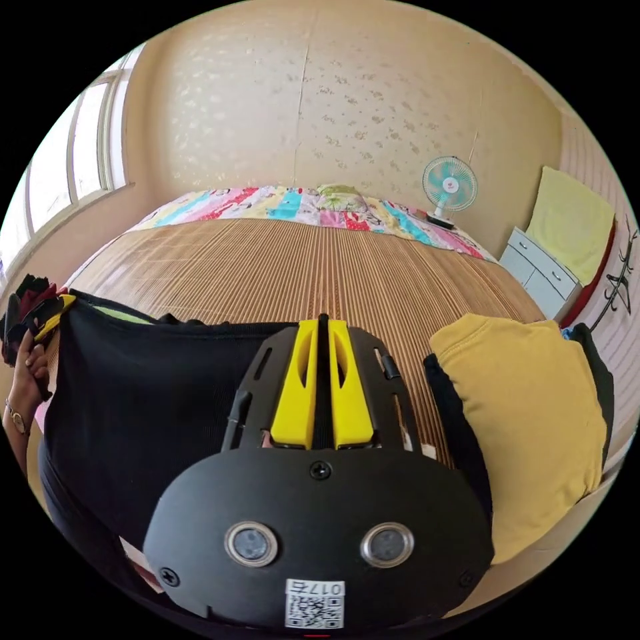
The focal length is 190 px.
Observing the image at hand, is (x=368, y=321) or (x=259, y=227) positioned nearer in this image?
(x=368, y=321)

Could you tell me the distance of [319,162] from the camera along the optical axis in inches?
50.38

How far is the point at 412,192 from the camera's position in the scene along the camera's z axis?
4.638 feet

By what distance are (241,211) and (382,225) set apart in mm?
828

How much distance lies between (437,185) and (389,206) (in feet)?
1.552

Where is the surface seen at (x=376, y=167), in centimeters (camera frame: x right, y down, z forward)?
(49.7, -143.3, 128.0)

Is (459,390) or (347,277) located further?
(347,277)

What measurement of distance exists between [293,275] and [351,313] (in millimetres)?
214

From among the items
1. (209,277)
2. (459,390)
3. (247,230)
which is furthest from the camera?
(247,230)

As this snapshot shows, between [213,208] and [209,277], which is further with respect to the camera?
[213,208]

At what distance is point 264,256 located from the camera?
59.0 centimetres

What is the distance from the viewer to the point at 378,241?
2.612 ft

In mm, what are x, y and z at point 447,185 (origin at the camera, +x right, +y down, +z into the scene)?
(1026, -1146, 1046)

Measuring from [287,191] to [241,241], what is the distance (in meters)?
1.068

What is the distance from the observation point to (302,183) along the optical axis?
1419mm

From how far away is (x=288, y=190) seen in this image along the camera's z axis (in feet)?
4.437

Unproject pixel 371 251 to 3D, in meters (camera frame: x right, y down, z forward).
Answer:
(0.206, -0.308, 0.711)

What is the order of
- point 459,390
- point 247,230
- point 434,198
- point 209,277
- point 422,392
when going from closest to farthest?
point 459,390, point 422,392, point 209,277, point 247,230, point 434,198

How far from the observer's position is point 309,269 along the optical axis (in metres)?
0.567

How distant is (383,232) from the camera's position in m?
0.888

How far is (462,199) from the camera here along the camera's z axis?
42.34 inches

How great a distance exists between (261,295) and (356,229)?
2.237 ft

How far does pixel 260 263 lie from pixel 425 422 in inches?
23.63
